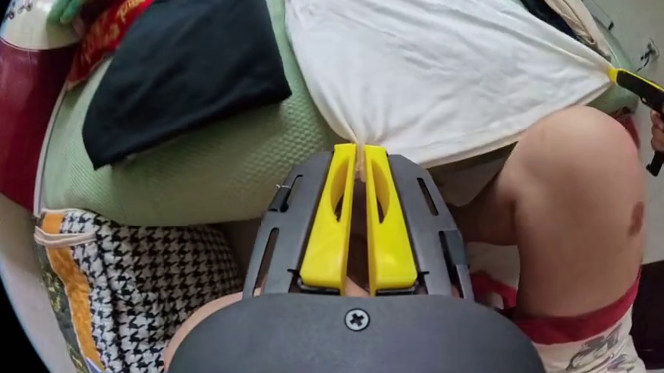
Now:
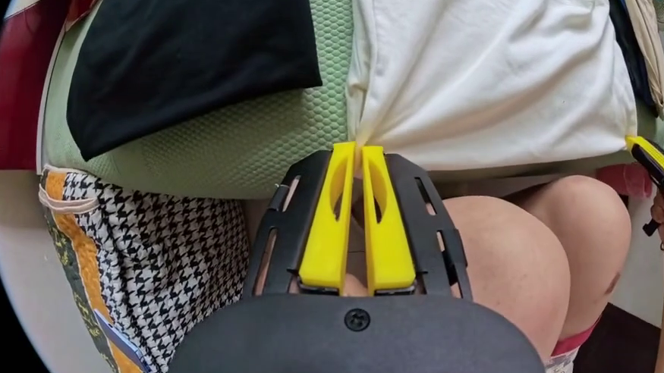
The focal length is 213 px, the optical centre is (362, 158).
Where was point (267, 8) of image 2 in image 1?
[249, 48]
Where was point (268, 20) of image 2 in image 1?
[250, 55]
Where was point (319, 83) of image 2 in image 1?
[290, 93]
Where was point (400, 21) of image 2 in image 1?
[343, 48]
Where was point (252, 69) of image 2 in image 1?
[241, 87]
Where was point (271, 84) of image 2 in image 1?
[255, 96]
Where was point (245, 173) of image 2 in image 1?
[237, 181]
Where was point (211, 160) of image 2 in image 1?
[207, 173]
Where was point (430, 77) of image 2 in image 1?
[373, 79]
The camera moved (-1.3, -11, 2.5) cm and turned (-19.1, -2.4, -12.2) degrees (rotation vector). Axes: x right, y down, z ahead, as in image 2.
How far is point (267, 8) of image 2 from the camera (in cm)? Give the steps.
Same point in image 1: (249, 48)
Lens distortion: too large to triangulate
Estimated depth ≈ 15.6 cm
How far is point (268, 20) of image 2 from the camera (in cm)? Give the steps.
Same point in image 1: (250, 55)
Lens distortion: too large to triangulate
Estimated depth ≈ 15.9 cm
